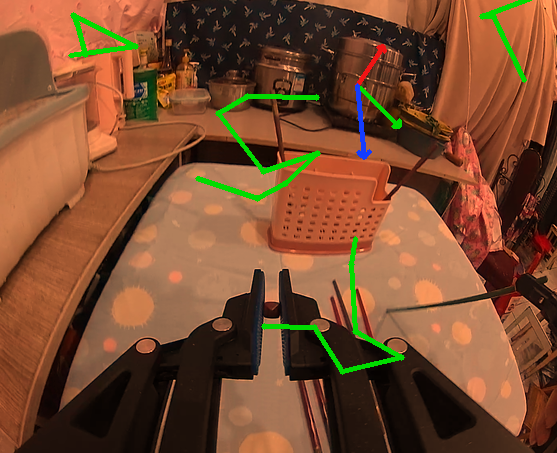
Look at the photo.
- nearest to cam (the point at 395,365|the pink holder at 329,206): the point at 395,365
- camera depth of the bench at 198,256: 0.371 meters
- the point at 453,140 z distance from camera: 1.031 meters
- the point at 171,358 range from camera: 0.064 meters
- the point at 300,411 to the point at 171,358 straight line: 0.233 meters
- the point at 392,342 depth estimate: 0.064 meters
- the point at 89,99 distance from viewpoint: 0.429 meters
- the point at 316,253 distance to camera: 0.406 meters
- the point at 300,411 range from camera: 0.220 meters
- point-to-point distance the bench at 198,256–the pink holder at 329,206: 0.212 meters
